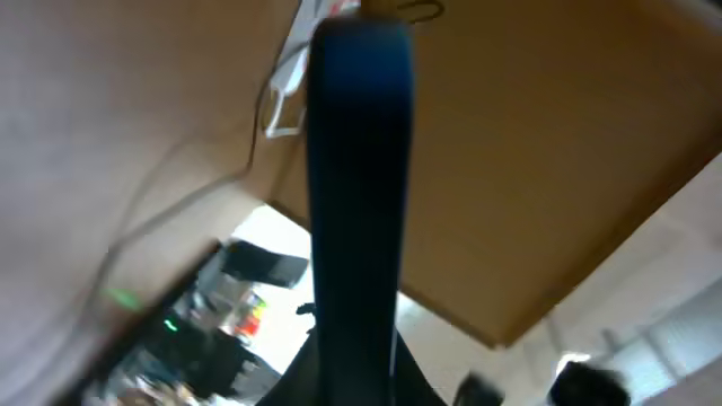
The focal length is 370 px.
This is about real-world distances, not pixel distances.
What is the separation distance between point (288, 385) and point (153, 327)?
55.4cm

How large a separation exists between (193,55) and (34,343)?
10.64 inches

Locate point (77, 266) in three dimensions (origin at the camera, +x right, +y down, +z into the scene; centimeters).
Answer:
(-23.2, 5.1, 29.5)

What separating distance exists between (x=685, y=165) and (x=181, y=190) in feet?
3.27

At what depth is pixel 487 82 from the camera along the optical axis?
2.620ft

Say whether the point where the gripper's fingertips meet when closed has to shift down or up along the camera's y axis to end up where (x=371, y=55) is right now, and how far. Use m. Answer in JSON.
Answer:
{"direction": "up", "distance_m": 0.052}

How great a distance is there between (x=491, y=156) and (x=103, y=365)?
80.6cm

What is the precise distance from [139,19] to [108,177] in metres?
0.12

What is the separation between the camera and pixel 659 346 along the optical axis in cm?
260.5

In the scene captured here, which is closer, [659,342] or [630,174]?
[630,174]

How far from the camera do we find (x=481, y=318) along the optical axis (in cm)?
100.8

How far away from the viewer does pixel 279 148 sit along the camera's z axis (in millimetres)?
746

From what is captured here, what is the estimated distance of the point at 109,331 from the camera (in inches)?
17.15

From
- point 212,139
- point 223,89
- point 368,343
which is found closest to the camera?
point 368,343

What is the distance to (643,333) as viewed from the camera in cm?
264.3

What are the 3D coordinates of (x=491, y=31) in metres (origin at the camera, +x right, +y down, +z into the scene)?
(0.272, -0.363, 0.764)

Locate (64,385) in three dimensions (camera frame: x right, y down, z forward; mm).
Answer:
(-327, 200, 400)

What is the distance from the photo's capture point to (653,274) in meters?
2.53

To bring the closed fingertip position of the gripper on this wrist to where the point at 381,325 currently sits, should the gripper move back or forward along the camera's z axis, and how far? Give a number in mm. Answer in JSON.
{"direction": "back", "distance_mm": 36}

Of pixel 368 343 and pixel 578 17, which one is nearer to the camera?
pixel 368 343

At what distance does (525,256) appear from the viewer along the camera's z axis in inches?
36.54

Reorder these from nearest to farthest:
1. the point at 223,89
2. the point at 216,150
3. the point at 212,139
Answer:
1. the point at 223,89
2. the point at 212,139
3. the point at 216,150

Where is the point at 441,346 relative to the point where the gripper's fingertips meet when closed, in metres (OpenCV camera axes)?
(0.646, 1.123, 2.857)

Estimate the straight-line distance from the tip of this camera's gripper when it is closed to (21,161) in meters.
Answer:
0.21

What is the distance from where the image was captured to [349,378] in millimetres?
64

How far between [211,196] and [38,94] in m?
0.34

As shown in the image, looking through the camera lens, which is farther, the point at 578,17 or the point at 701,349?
the point at 701,349
